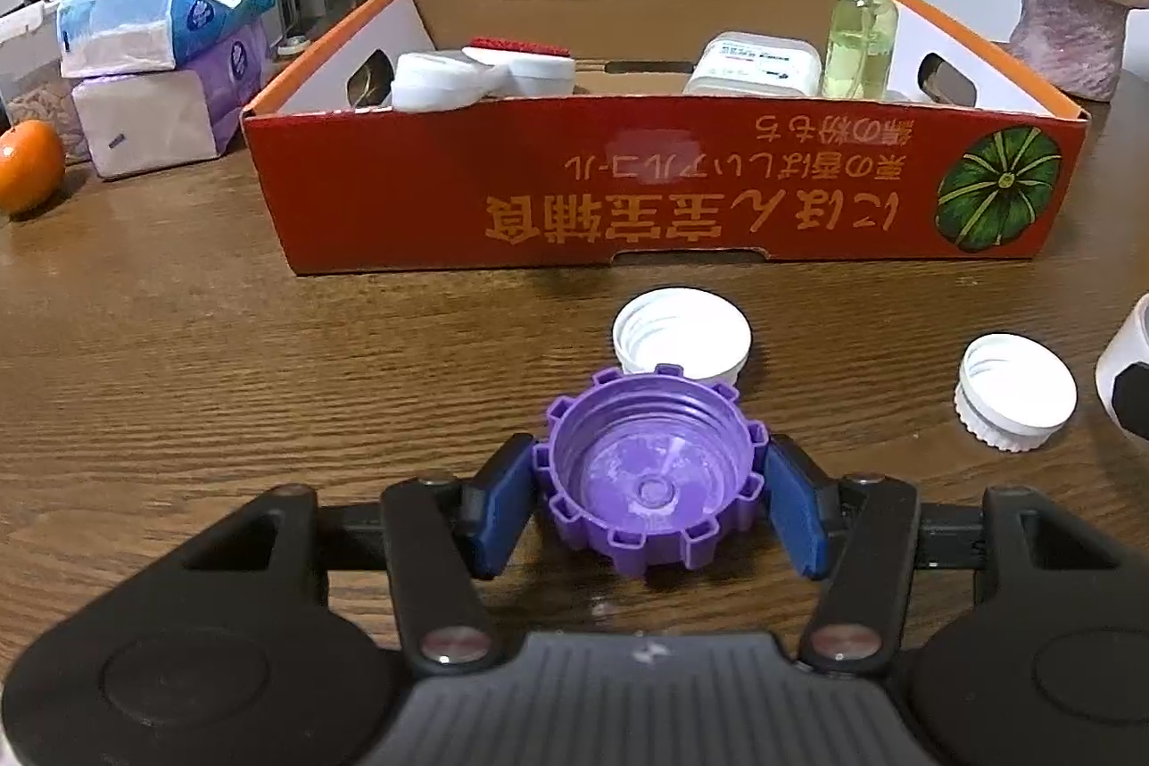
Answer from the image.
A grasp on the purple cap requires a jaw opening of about 48 mm.
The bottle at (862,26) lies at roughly 282 mm from the camera.
